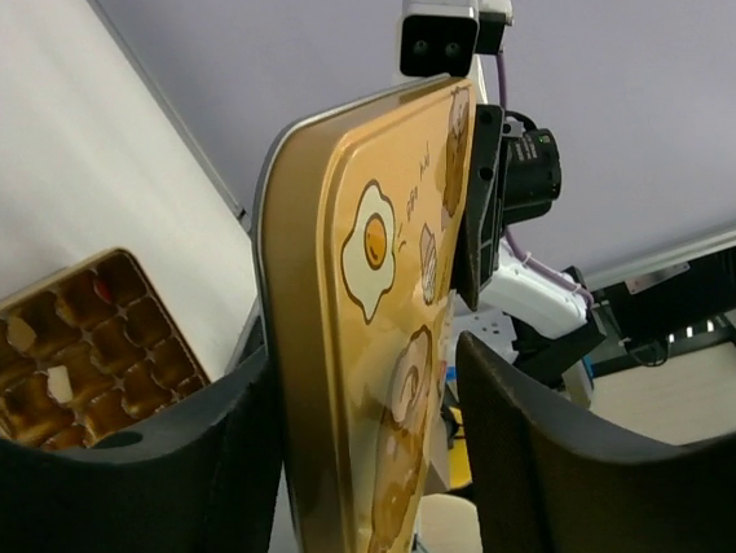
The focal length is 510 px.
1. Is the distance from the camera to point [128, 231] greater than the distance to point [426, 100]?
Yep.
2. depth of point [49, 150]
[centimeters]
Around 47.6 cm.
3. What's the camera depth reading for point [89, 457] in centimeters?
Around 4.2 cm.
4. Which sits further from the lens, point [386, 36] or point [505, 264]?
Point [386, 36].
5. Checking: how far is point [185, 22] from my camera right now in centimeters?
Around 69.7 cm.
